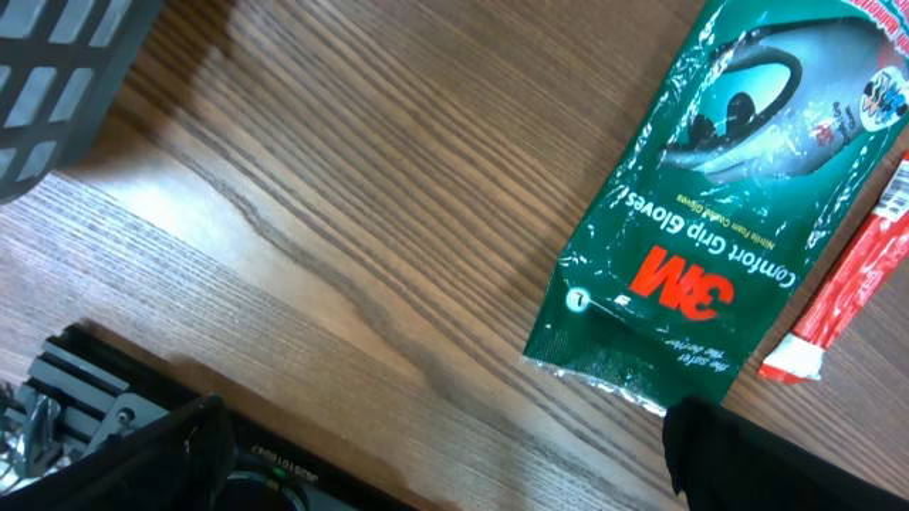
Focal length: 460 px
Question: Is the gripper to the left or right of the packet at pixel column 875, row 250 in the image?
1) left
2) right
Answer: 1

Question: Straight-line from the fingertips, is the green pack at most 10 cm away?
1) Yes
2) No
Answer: 2

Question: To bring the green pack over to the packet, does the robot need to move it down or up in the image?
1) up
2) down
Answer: 2

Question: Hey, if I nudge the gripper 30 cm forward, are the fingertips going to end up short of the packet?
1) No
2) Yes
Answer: 1

